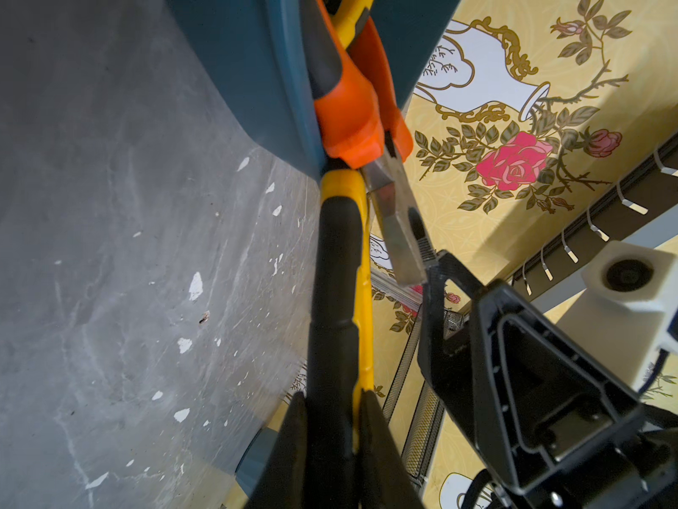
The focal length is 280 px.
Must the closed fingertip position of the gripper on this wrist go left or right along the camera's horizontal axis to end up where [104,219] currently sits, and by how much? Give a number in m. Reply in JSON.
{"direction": "left", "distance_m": 0.090}

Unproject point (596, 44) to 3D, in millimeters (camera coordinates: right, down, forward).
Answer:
(368, -282, 414)

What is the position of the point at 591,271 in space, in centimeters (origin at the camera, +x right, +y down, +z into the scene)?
(13.3, 0.8, 15.6)

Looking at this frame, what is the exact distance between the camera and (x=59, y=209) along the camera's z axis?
3.67 inches

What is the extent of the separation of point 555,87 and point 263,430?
0.832 m

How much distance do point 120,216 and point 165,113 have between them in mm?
45

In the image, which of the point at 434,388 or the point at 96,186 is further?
the point at 434,388

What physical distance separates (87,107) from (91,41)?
0.018m

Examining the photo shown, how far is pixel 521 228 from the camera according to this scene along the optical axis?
0.663 m

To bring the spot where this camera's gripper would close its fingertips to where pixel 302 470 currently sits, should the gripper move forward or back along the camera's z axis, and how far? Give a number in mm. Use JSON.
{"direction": "back", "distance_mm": 39}

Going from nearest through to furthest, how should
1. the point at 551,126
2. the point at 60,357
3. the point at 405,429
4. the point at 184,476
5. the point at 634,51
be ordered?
the point at 60,357
the point at 184,476
the point at 634,51
the point at 551,126
the point at 405,429

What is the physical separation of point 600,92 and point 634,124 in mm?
71

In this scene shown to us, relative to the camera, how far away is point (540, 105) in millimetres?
491

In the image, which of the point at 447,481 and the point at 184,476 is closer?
the point at 184,476

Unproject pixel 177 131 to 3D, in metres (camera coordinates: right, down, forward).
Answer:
(-0.071, -0.051, 0.121)

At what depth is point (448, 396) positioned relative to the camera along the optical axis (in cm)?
15.5

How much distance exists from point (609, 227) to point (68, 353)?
0.643 m

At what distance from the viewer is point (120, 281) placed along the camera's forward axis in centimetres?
12.9

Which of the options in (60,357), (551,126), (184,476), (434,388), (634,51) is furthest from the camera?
(551,126)

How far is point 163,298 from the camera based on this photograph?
6.33 inches

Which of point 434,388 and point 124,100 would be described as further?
point 434,388

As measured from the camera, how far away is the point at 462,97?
0.536 meters

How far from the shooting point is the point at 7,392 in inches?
4.15

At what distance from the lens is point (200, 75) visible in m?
0.118

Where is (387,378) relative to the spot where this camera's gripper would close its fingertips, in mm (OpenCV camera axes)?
(150, 306, 786)

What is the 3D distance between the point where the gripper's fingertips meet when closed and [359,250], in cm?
5.1

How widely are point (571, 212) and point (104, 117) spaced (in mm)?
739
